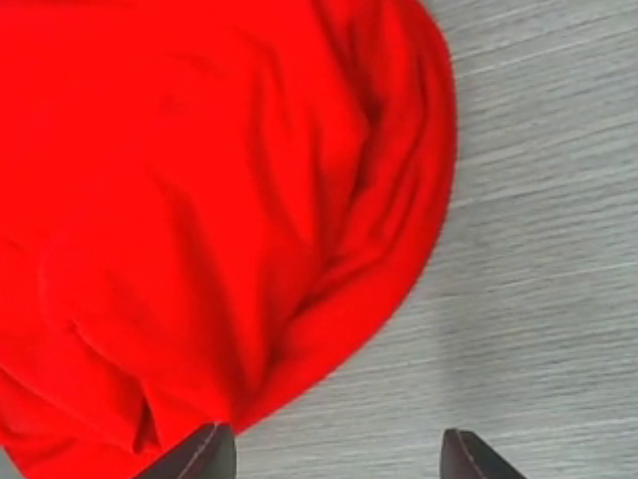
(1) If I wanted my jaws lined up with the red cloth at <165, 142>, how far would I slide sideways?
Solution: Estimate: 5.5 cm to the left.
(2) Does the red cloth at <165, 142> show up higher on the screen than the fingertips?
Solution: Yes.
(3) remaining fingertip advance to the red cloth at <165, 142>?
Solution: 12.5 cm.
